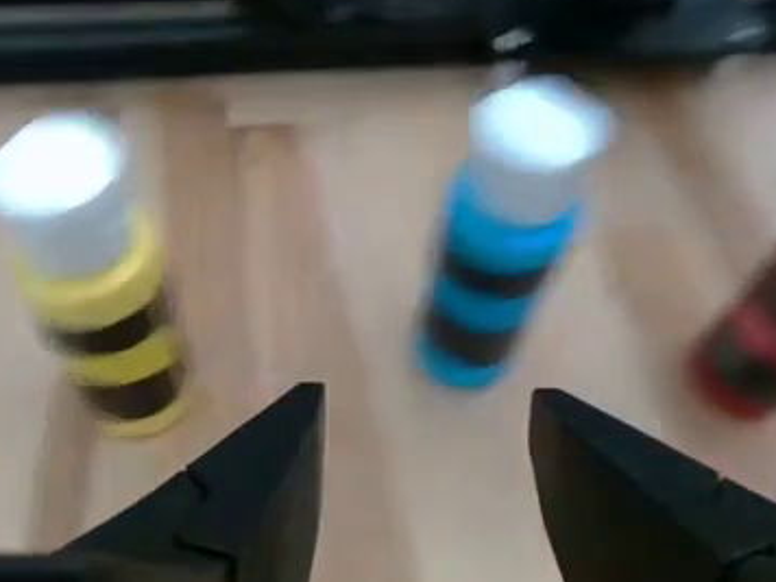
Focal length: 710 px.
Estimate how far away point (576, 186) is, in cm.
15.8
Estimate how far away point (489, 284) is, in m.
0.180
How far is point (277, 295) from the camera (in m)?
0.246
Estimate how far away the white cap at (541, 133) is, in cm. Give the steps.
Actual size: about 3.3 cm
Edge pixels: (541, 77), (541, 223)
Size in pixels = 223 - 77 = 146 px
Depth = focal length * actual size / size in pixels = 710 * 3.3 / 146 = 16.0 cm
